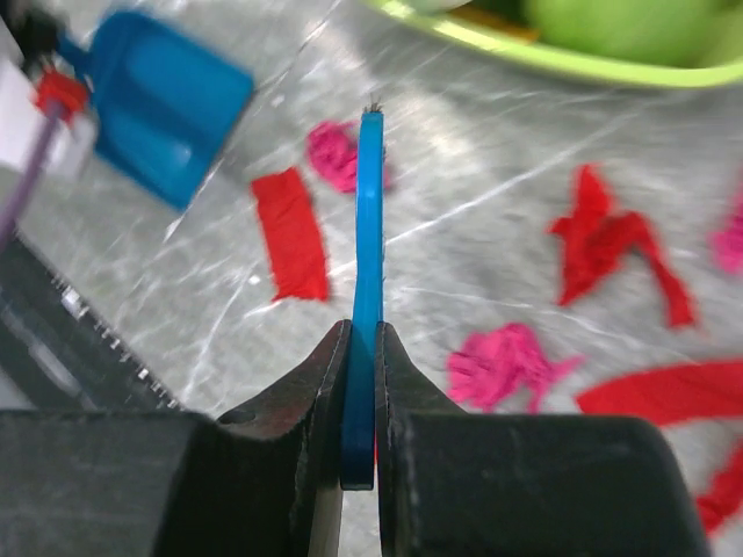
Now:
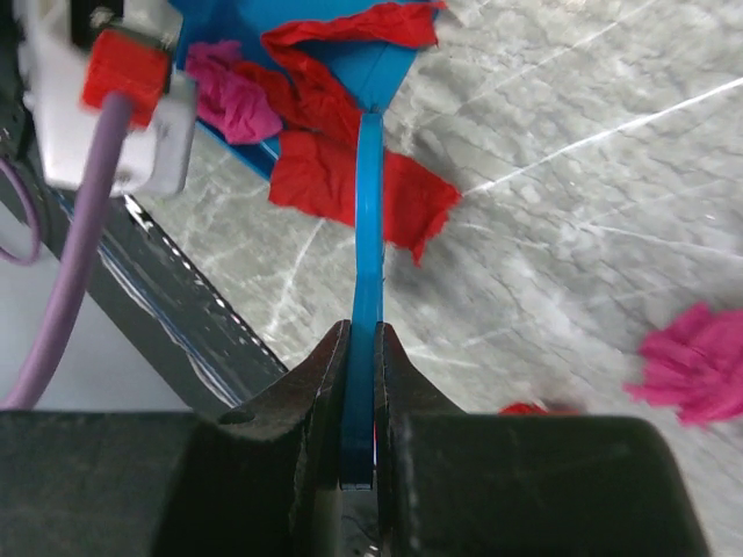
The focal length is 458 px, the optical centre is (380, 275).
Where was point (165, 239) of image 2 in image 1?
[96, 324]
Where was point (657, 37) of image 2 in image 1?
[427, 183]
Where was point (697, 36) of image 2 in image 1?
[445, 183]
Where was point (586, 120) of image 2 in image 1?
[398, 226]
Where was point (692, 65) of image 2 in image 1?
[446, 197]
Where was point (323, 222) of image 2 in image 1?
[235, 296]
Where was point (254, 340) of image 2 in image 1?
[172, 402]
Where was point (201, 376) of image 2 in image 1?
hidden
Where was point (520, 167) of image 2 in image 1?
hidden
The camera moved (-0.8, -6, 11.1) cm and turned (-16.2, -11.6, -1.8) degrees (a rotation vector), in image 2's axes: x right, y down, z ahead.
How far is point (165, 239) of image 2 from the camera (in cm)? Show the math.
Match in image 1: (96, 324)
Lens distortion: small
Corrected for the turn = (96, 324) rotated by (16.2, 11.6, 1.8) degrees = (210, 188)
Parallax in y = 188 - 239 = -51 px
Pixels from centre = 188 - 275 = -87 px
Depth = (focal length · move down - pixels from centre · move ahead) / parallax = (458 · (-6) - (-87) · 11.1) / (-51) = (-2748 - (-965.7)) / (-51) = -1782.3 / (-51) = 34.9 cm
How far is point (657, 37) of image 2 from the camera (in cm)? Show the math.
Match in image 1: (427, 183)
Lens distortion: small
Corrected for the turn = (427, 183) rotated by (16.2, 11.6, 1.8) degrees = (541, 31)
Parallax in x = 541 - 657 = -116 px
Pixels from centre = 541 - 380 = 161 px
Depth = (focal length · move right - pixels from centre · move ahead) / parallax = (458 · (-0.8) - 161 · 11.1) / (-116) = (-366.4 - 1787.1) / (-116) = -2153.5 / (-116) = 18.6 cm
